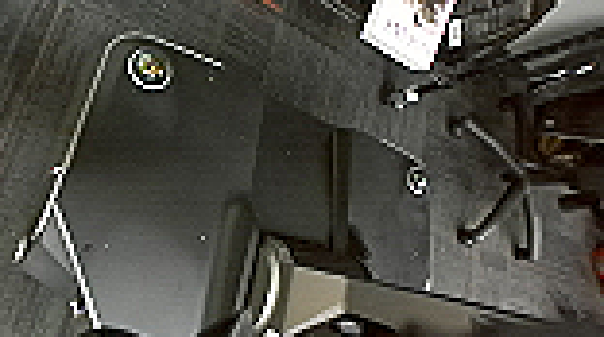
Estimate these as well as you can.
Guess how far the point at [458, 234] is from the lens. In mm, please.

1268

Ranking the point at [485, 261] and the point at [110, 71] by distance from the camera, which comes out farther?

point at [485, 261]

Looking at this photo, what's the depth of the point at [90, 203], in mm?

377

Which is further into the scene, the point at [32, 153] or the point at [241, 48]?

point at [241, 48]

What's the distance from my viewpoint to the point at [400, 71], in mm?

1126

how far away is the point at [32, 153] from the point at [485, 261]
In mm, please.

1479

I'm wondering how far the point at [241, 48] is from the point at [458, 234]. In mm, please.

994

